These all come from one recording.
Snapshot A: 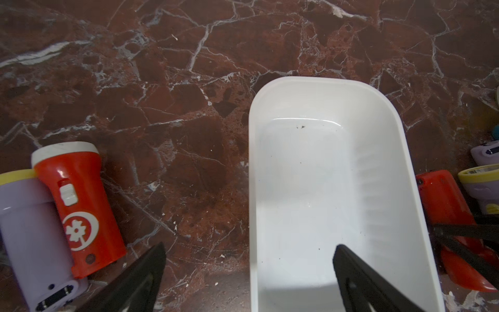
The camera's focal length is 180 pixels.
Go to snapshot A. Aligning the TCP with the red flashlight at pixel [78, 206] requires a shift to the left.
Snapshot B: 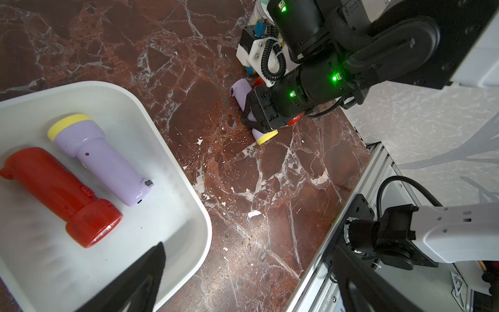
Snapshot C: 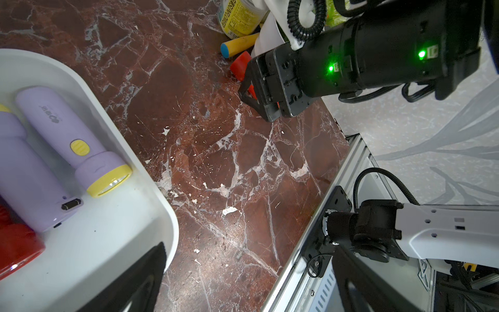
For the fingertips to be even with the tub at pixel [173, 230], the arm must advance 7.6 centimeters.
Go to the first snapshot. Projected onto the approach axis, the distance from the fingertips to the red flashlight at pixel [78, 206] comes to 6.2 centimeters.
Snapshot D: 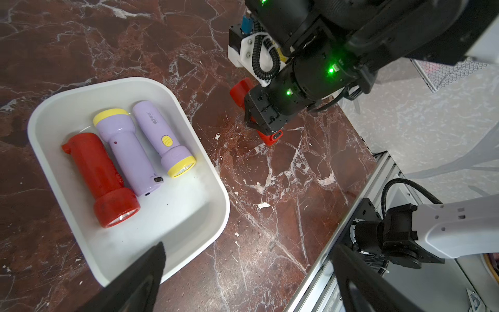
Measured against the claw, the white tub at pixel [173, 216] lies left.
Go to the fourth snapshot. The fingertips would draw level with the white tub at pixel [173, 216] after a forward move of 14.5 centimeters.
